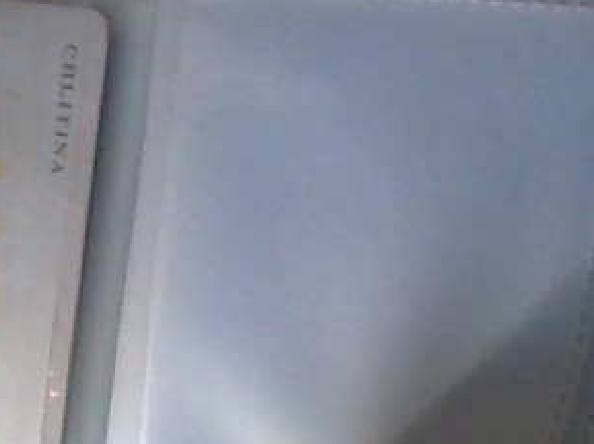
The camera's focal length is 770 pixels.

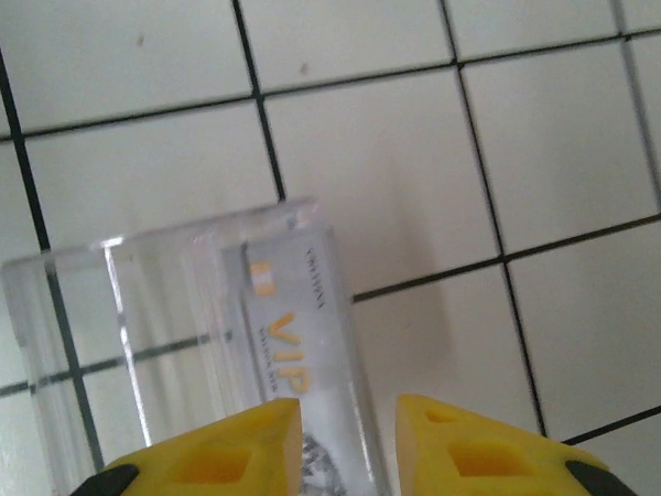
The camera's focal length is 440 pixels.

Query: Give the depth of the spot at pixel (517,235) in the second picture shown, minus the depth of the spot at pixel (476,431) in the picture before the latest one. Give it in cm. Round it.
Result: 14cm.
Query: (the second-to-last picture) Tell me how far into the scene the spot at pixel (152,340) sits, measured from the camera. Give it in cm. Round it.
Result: Approx. 10cm.
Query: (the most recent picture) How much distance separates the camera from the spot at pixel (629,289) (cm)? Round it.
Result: Approx. 23cm.
